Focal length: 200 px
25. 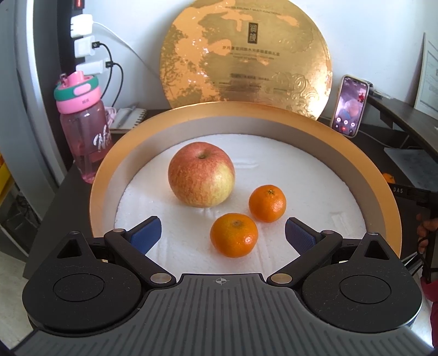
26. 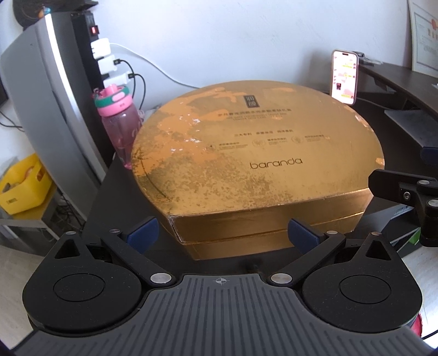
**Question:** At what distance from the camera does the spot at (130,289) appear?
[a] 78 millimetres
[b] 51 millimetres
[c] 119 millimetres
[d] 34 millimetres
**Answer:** [b] 51 millimetres

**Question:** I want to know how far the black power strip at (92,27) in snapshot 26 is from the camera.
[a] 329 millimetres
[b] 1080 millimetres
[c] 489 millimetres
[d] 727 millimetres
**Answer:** [a] 329 millimetres

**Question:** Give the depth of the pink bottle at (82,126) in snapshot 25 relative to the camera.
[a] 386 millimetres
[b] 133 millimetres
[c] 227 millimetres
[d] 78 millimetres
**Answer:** [c] 227 millimetres

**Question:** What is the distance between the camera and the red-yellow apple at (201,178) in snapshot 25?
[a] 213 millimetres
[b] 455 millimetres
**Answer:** [a] 213 millimetres

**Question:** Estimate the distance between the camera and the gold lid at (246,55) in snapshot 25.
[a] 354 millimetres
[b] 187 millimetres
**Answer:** [a] 354 millimetres

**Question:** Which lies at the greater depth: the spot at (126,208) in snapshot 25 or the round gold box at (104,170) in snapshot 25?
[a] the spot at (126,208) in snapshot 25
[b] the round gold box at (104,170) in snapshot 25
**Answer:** [a] the spot at (126,208) in snapshot 25

